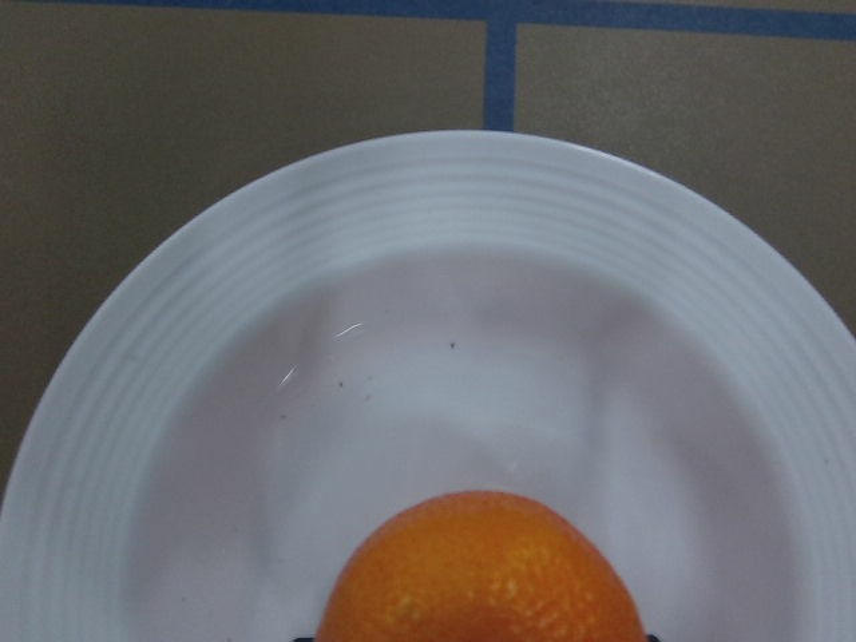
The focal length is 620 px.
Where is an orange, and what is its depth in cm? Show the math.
Location: (476, 565)
Edges: (345, 566), (610, 566)
Size in pixels = 610 - 345 = 265 px
True size ≈ 5.7 cm
Depth = focal length × true size / size in pixels = 620 × 5.7 / 265 = 13.3 cm
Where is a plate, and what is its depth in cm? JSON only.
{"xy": [411, 317], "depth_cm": 16.4}
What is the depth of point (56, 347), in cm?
18.5
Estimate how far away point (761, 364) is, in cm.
15.2
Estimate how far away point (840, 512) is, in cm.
14.4
